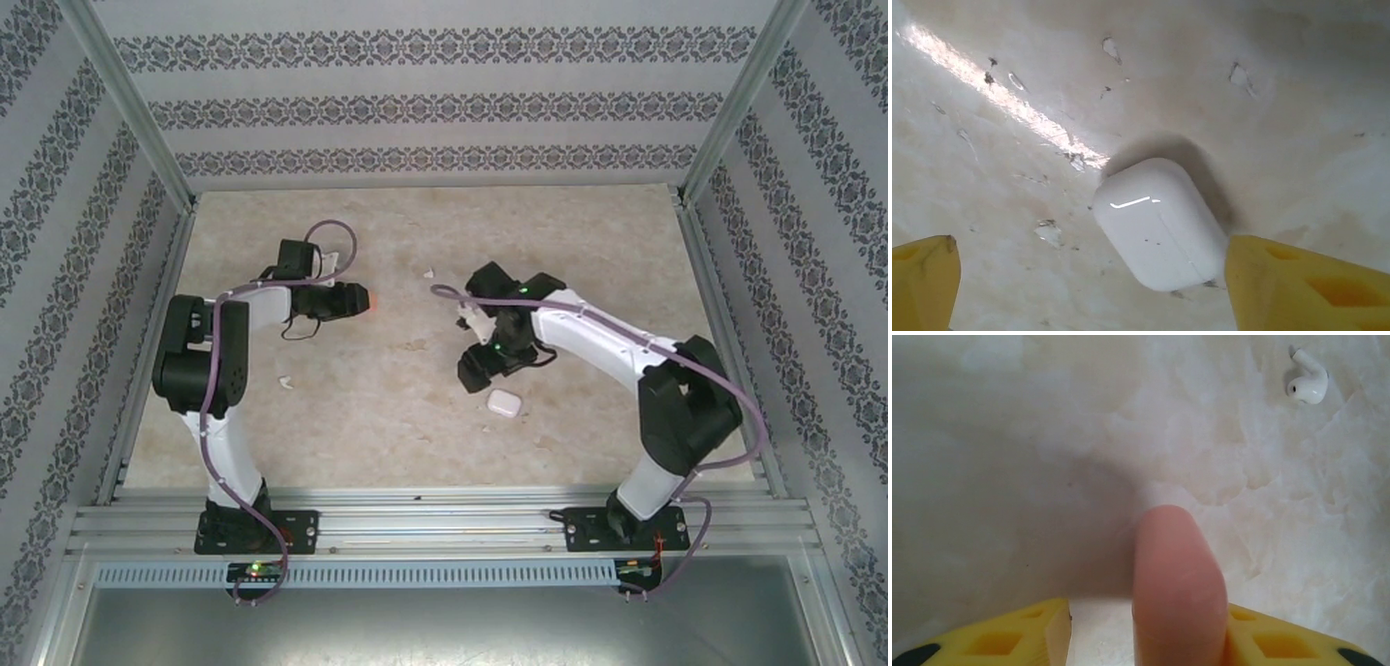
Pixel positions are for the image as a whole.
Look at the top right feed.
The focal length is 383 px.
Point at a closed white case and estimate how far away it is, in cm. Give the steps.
Location: (1163, 222)
Opposite edges: (1123, 170), (1199, 284)
Apparent size = sqrt((1199 - 1123)**2 + (284 - 170)**2) = 137 px
Real size ~ 5.8 cm
Depth = focal length * real size / apparent size = 383 * 5.8 / 137 = 16.2 cm
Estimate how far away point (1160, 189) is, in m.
0.150
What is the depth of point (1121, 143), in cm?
16.6
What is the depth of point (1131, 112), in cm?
16.1
